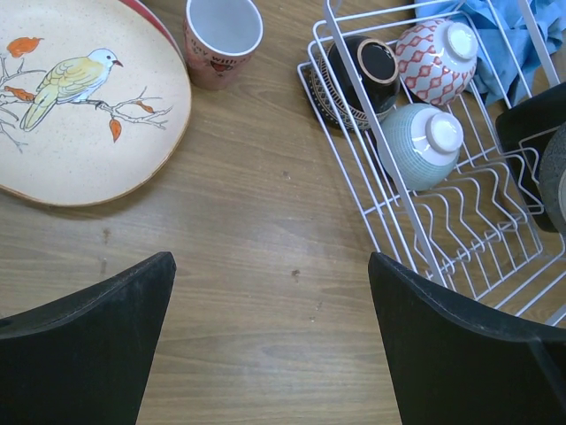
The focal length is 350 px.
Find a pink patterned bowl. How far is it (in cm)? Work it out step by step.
Location: (435, 50)
Endpoints: (429, 21), (449, 101)
Apparent size = sqrt((449 - 429)^2 + (101 - 21)^2) = 82 px
Real size: about 10.4 cm
Depth = focal length * real size / apparent size = 350 * 10.4 / 82 = 44.4 cm
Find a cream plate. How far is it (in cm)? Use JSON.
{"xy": [91, 126], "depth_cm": 30.4}
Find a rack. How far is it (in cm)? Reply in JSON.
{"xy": [466, 234], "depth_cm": 49.5}
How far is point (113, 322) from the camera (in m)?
0.10
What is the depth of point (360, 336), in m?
0.41
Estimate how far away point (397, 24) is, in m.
0.45
